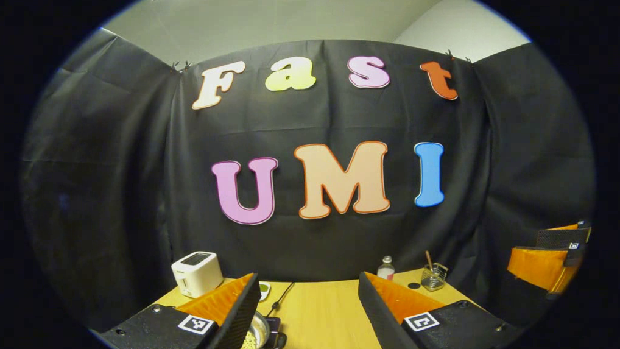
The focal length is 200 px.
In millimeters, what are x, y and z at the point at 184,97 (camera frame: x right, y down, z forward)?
(-551, -403, 671)

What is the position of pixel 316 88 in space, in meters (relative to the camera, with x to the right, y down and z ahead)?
(0.024, -0.361, 0.649)

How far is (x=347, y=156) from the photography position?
639mm

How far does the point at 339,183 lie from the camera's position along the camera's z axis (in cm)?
63.0

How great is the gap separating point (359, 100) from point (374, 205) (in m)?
0.431

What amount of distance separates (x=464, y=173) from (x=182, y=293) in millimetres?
1150

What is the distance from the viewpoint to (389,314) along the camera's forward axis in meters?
0.062

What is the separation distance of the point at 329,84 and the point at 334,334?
35.16 inches

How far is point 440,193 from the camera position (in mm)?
630

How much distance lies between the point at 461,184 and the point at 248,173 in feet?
2.641

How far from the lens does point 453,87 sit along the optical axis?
2.009ft

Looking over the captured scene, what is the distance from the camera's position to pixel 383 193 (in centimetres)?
64.0

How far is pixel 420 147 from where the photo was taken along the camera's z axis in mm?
640

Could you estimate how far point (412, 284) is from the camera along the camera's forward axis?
546 mm
